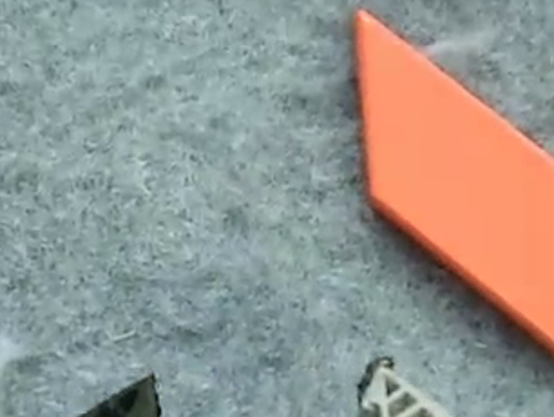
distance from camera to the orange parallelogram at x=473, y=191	14.9 cm
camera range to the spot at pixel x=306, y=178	15.8 cm
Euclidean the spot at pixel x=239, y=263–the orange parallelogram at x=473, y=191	4.4 cm
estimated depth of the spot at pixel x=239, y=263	15.5 cm
